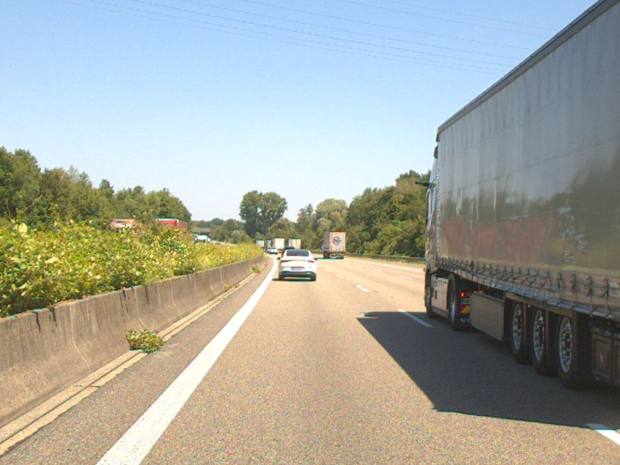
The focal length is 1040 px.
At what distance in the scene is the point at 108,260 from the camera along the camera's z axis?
15.5m

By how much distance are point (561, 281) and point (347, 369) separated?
9.94ft

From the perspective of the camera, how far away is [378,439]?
8.38 m

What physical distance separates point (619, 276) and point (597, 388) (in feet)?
4.85

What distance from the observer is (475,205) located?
1781 centimetres

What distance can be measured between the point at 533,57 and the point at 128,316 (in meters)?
7.28

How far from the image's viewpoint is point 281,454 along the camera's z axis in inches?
303

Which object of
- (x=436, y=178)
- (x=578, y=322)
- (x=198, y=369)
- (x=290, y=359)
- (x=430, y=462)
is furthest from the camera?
(x=436, y=178)

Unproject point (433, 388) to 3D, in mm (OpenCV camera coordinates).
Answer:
(1371, 1641, 11503)

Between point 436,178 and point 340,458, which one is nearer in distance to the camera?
point 340,458

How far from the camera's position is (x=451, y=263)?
20.4 meters

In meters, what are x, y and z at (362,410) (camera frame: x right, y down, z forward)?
(0.50, 1.61, 9.85)

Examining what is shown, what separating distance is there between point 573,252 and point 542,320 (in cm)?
220

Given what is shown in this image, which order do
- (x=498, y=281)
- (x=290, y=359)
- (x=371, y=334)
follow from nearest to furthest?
(x=290, y=359), (x=498, y=281), (x=371, y=334)

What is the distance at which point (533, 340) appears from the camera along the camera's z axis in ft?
44.1

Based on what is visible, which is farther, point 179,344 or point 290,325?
point 290,325

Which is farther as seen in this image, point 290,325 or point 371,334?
point 290,325

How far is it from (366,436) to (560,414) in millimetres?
2273

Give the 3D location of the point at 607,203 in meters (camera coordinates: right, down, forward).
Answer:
(2.88, -0.27, 10.07)

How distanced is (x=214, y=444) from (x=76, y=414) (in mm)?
1979

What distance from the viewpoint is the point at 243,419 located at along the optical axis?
30.2 ft

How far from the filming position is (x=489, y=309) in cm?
1838

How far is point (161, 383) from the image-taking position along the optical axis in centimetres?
1151
